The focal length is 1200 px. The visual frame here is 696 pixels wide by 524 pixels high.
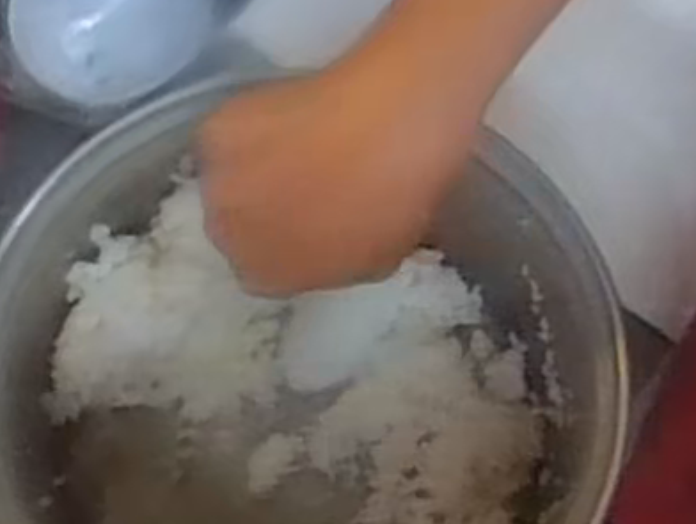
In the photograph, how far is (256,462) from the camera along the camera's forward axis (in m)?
0.53

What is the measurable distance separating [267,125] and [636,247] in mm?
300

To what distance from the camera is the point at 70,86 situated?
59.6cm

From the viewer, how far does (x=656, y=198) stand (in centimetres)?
63.1

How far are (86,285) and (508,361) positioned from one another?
0.625ft

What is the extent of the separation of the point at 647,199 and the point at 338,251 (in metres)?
0.28

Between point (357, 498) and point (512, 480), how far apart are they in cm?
6.8

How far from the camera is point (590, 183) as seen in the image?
632 mm

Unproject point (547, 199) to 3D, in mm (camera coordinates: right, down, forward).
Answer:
(73, -23, 448)

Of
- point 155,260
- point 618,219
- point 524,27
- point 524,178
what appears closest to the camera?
point 524,27

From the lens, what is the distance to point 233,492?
1.741ft

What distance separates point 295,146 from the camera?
0.39m

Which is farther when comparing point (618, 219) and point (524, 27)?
point (618, 219)

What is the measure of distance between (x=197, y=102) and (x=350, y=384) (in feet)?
0.49

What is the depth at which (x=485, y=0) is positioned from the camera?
373mm

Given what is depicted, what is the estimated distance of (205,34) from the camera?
617mm

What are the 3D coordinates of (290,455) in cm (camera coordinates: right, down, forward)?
(-2.6, 8.7, 53.3)

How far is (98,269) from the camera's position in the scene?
0.49m

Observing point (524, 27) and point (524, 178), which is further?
point (524, 178)

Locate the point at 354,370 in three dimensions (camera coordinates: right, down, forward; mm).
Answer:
(3, 49, 541)

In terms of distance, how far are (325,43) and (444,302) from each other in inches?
5.63

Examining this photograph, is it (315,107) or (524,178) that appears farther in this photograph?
(524,178)

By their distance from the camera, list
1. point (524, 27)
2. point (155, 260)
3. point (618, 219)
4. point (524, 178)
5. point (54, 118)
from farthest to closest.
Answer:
point (618, 219)
point (54, 118)
point (155, 260)
point (524, 178)
point (524, 27)
